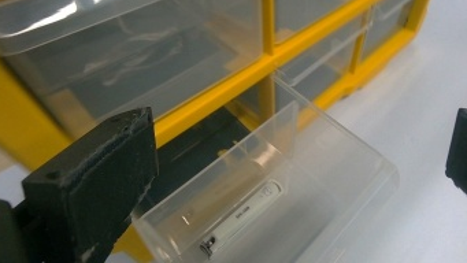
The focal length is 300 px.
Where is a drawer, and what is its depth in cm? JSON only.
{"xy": [117, 41], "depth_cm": 12.0}
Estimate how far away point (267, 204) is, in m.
0.23
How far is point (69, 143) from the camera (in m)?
0.12
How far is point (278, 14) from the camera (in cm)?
18.5
